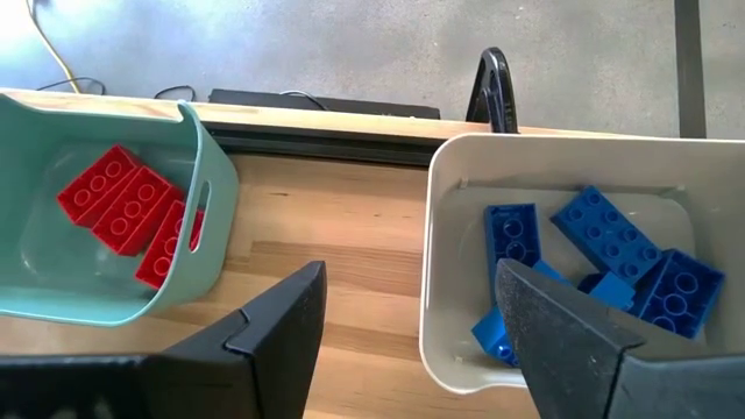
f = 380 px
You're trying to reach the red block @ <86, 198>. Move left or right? That's left.
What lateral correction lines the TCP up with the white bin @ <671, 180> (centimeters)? For the white bin @ <671, 180>: 18.5 cm to the right.
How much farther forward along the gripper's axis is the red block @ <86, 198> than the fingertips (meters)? I'd say 0.188 m.
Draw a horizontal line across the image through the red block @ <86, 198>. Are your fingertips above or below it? In the image, the fingertips are below the red block @ <86, 198>.
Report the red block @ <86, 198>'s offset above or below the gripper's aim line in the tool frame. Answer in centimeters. The TCP, moving up or down in the tool frame to center on the red block @ <86, 198>, needs to go 4.0 cm down.
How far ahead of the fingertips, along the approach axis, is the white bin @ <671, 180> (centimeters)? Around 14.7 cm to go.
